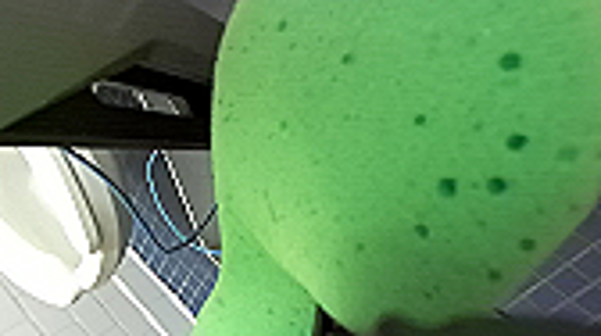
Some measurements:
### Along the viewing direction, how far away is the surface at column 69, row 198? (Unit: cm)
48.7 centimeters

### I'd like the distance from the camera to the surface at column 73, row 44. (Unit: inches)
4.3 inches

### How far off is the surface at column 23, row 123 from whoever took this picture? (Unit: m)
0.106 meters

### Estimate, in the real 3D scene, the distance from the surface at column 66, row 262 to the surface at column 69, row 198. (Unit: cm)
18.8 centimeters

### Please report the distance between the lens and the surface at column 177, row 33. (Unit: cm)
14.8 centimeters

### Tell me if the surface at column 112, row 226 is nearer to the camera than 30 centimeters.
No

